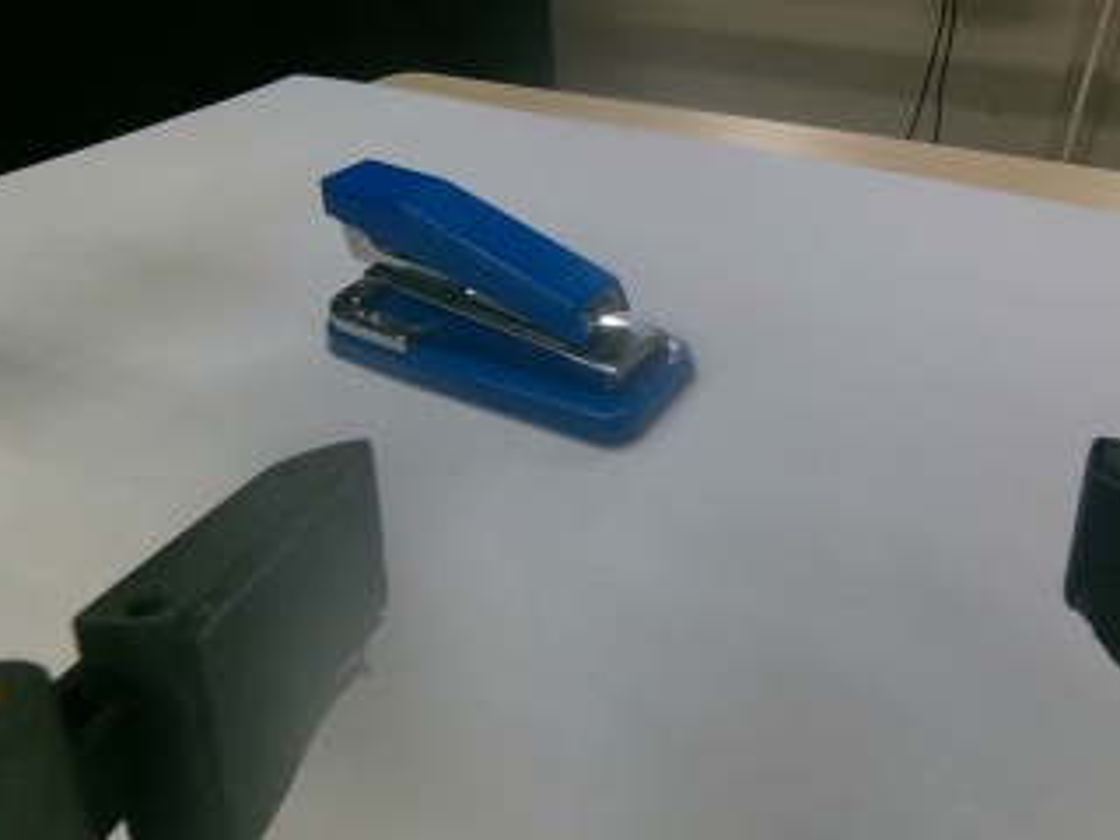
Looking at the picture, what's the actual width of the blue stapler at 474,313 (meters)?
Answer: around 0.059 meters
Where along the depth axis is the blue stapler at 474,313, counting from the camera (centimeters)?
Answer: around 24.5 centimeters
